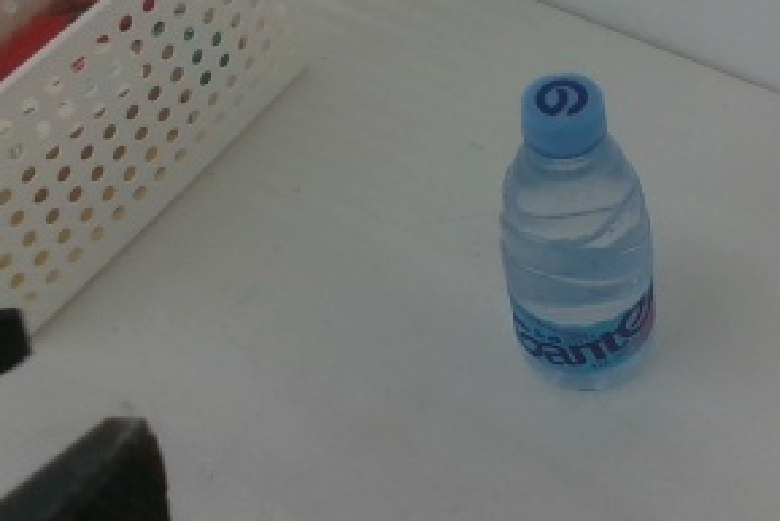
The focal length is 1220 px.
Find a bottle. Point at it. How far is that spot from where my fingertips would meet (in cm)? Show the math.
Where the fingertips would meet: at (540, 509), depth: about 11.9 cm
Bottle: at (576, 228), depth: about 47.1 cm
Forward = object depth - fingertip depth = 47.1 - 11.9 = 35.2 cm
Right of the fingertips: about 3.3 cm
Down from the fingertips: about -1.5 cm
Total distance = sqrt(forward^2 + right^2 + down^2) = sqrt(35.2^2 + 3.3^2 + (-1.5)^2) = 35.4 cm
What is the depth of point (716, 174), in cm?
63.3
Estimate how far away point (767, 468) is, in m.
0.53
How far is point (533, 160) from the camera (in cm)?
46.0
